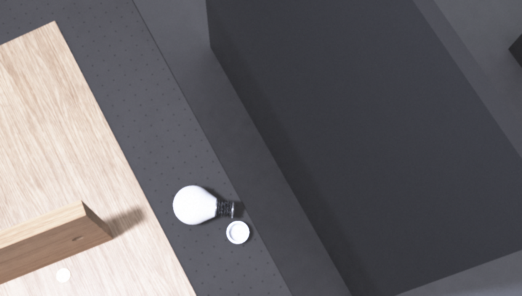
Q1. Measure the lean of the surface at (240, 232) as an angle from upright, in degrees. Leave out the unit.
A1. 90

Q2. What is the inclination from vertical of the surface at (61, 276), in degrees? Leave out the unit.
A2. 90

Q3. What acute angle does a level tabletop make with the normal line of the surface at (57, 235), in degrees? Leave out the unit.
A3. 0

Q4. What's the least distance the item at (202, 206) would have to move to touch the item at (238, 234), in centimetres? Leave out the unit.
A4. 0.7

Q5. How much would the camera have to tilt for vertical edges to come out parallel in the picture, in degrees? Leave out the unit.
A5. 72

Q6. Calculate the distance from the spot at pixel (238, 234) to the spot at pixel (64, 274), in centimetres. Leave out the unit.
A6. 25.2

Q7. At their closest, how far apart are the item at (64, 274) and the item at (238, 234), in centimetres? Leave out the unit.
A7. 22.7

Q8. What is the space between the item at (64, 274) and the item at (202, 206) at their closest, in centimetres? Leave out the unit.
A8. 16.9

